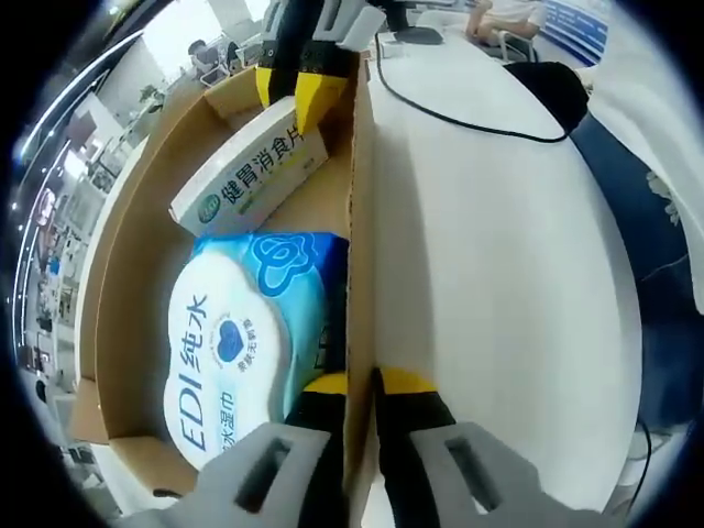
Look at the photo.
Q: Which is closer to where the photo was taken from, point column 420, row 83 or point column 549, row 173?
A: point column 549, row 173
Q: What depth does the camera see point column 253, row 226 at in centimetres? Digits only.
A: 15.0
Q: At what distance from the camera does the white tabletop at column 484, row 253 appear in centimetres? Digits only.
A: 13.5
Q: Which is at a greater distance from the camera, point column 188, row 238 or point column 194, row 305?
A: point column 188, row 238
